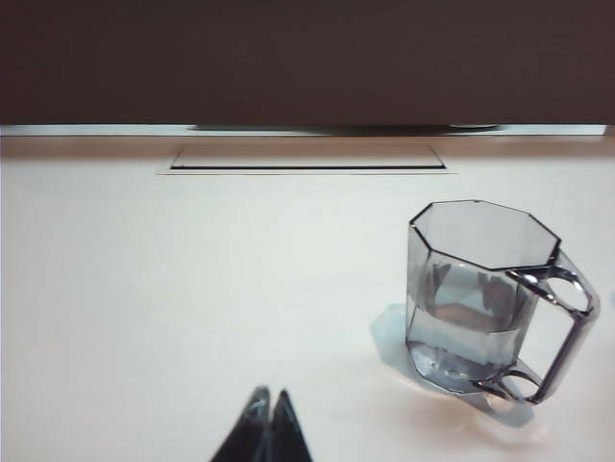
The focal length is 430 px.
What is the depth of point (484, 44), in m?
0.646
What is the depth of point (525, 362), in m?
0.309
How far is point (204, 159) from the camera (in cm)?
64.9
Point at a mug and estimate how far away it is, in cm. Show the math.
Position in the image: (473, 310)
Endpoints: (489, 393), (511, 209)
Apparent span = sqrt((511 - 489)^2 + (393 - 209)^2) = 185 px
Physical span ≈ 11.7 cm
Depth = focal length * physical span / apparent span = 430 * 11.7 / 185 = 27.2 cm
